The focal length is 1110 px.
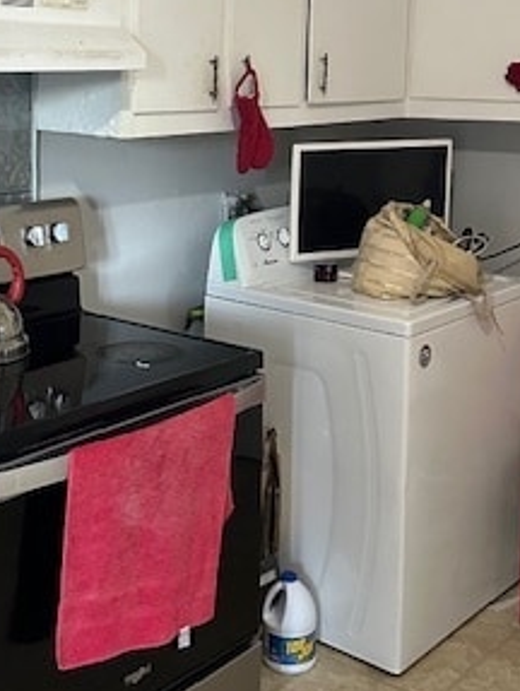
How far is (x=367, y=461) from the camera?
2702 millimetres

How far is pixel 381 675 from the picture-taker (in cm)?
278

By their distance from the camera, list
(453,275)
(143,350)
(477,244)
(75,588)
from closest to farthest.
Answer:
(75,588)
(143,350)
(453,275)
(477,244)

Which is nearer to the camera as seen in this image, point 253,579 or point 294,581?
point 253,579

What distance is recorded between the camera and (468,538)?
2939 mm

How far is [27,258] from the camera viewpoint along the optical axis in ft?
7.74

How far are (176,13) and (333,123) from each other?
2.85 feet

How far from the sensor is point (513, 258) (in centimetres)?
342

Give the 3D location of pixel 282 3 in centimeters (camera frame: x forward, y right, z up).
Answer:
(257, 6, 81)

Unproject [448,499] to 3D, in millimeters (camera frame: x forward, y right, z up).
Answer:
(2825, 461, -371)

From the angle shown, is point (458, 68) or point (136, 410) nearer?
point (136, 410)

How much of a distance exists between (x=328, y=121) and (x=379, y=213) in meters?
0.29

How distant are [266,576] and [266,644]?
0.16 m

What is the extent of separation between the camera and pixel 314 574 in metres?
2.88

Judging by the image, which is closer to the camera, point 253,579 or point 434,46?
point 253,579

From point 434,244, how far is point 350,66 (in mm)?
506

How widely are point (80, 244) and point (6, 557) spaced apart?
0.90 m

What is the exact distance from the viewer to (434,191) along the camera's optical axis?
3.15 meters

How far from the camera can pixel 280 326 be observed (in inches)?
109

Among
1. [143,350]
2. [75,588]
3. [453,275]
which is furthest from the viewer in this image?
[453,275]

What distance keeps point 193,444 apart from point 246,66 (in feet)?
3.10

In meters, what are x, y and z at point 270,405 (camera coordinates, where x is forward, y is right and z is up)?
(2.86, 0.03, -0.15)

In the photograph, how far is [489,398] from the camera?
9.52ft
